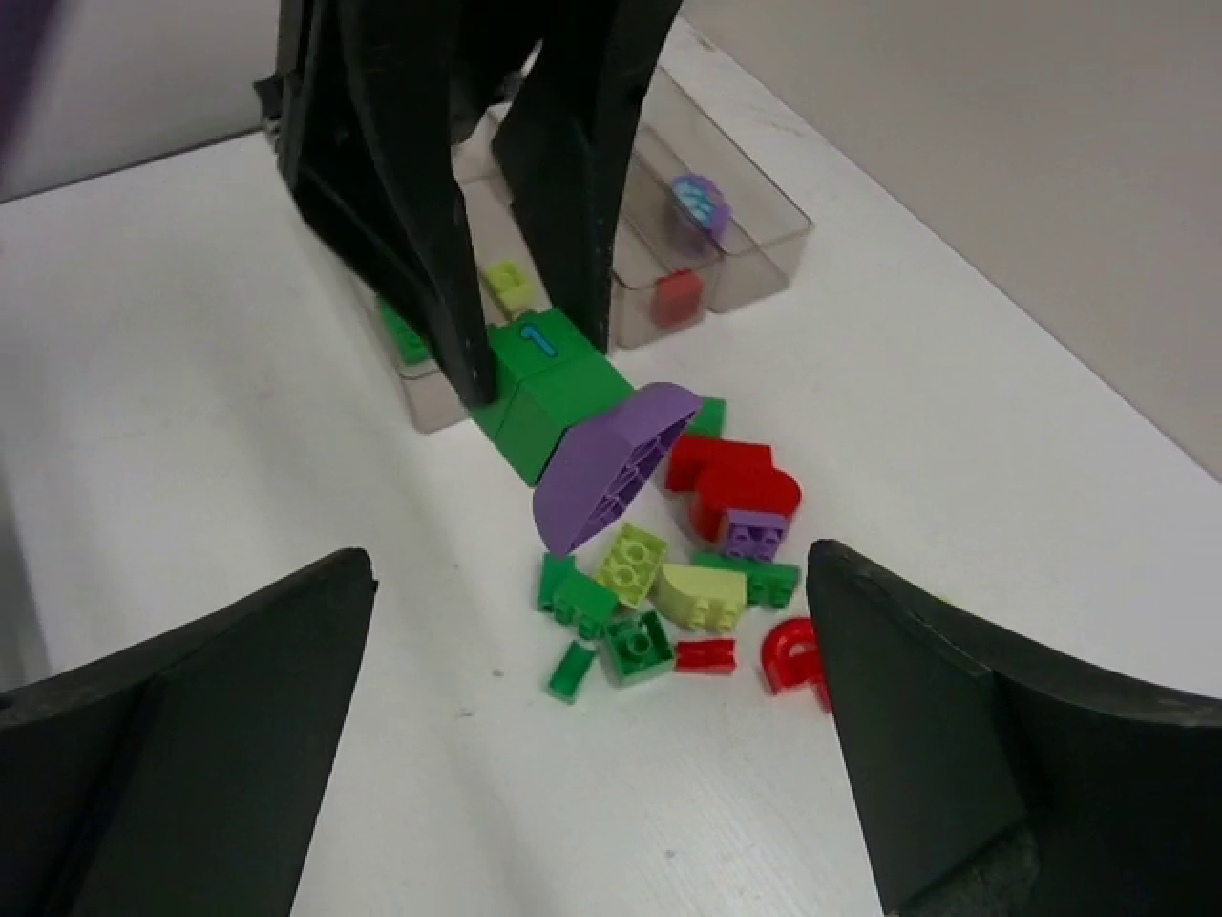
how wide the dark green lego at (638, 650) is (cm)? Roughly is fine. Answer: 3 centimeters
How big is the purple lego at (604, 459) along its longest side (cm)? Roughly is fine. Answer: 6 centimeters
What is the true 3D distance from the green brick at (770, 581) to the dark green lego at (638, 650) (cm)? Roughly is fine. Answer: 8 centimeters
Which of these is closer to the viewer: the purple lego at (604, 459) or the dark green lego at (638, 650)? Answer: the purple lego
